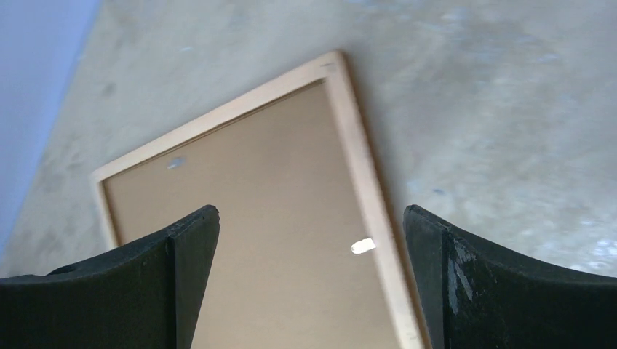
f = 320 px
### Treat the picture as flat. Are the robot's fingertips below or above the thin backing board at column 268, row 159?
In the picture, the robot's fingertips are below the thin backing board at column 268, row 159.

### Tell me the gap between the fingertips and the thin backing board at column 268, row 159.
My estimate: 5.2 in.

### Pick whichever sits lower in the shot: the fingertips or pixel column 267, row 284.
Pixel column 267, row 284 is lower in the shot.

